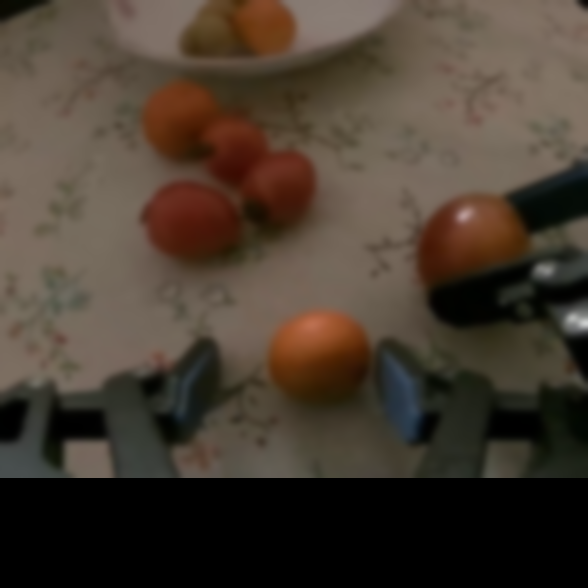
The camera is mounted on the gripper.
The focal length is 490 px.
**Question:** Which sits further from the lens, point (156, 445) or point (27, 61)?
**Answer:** point (27, 61)

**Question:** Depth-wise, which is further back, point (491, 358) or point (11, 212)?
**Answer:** point (11, 212)

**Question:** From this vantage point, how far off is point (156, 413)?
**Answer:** 10.0 cm

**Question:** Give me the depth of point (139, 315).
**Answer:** 17.6 cm

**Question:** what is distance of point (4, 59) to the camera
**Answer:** 27.8 cm

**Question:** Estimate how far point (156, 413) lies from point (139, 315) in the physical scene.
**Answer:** 8.2 cm

